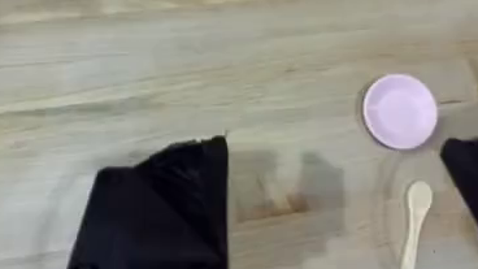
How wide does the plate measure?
70 mm
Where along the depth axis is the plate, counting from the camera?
400 mm
